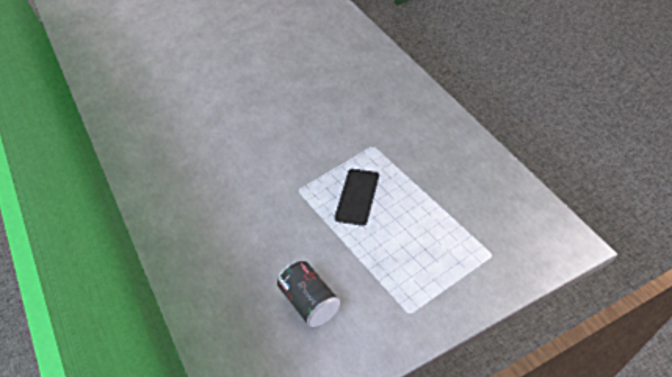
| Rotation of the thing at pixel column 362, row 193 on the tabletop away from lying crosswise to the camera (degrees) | 76 |
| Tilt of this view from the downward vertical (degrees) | 39 |
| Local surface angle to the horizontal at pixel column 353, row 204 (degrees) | 0 |
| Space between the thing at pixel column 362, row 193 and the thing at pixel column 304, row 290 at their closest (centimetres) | 13.8 |
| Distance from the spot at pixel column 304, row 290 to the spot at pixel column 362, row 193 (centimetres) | 30.0 |
